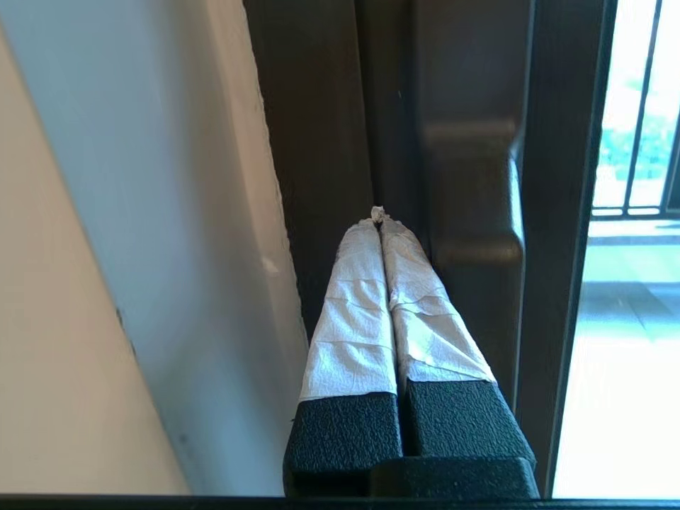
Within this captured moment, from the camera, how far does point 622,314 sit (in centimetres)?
147.4

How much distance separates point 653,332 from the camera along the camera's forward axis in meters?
1.394

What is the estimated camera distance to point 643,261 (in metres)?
1.637

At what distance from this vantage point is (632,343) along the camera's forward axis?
1.372m

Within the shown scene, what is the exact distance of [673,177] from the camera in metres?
1.559

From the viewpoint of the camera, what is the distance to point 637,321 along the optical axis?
4.728ft
